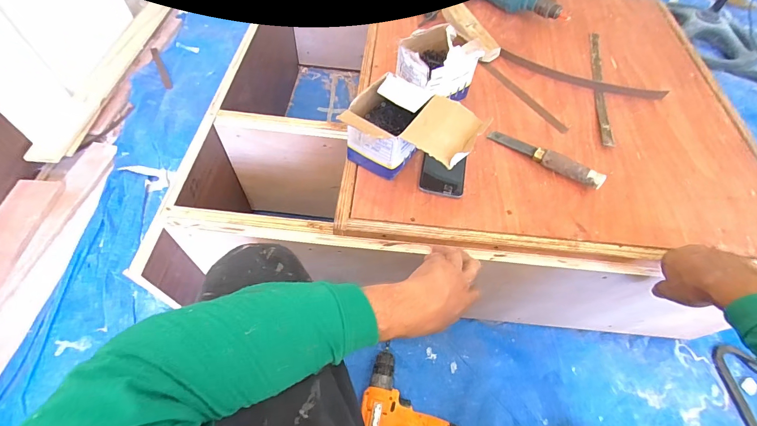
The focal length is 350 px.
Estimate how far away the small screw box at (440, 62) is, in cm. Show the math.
Edge pixels: (399, 40), (474, 73)
Real span ~ 15.2 cm
Apparent span = sqrt((474 - 399)**2 + (73 - 40)**2) = 82 px
Distance from the camera = focal length * real span / apparent span = 350 * 15.2 / 82 = 64.9 cm
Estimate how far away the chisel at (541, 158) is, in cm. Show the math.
Edge pixels: (492, 132), (603, 185)
Real span ~ 21.6 cm
Apparent span = sqrt((603 - 492)**2 + (185 - 132)**2) = 123 px
Distance from the camera = focal length * real span / apparent span = 350 * 21.6 / 123 = 61.5 cm
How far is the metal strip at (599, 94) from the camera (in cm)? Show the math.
Edge pixels: (591, 33), (608, 147)
Real span ~ 24.9 cm
Apparent span = sqrt((608 - 591)**2 + (147 - 33)**2) = 115 px
Distance from the camera = focal length * real span / apparent span = 350 * 24.9 / 115 = 75.8 cm
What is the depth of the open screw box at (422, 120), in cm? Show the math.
Edge pixels: (356, 96), (473, 148)
Real span ~ 20.3 cm
Apparent span = sqrt((473 - 356)**2 + (148 - 96)**2) = 128 px
Distance from the camera = focal length * real span / apparent span = 350 * 20.3 / 128 = 55.5 cm
